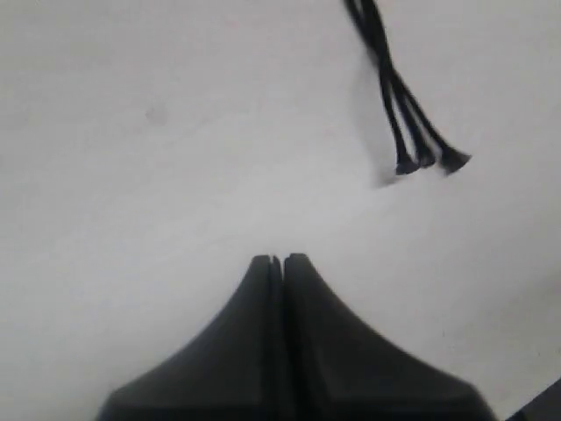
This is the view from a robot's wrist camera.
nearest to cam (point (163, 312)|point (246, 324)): point (246, 324)
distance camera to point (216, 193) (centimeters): 31.9
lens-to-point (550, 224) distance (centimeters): 41.5
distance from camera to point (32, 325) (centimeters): 26.2
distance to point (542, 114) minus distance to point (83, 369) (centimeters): 18.6
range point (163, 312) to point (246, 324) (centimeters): 22.5
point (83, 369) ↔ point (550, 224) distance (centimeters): 41.2
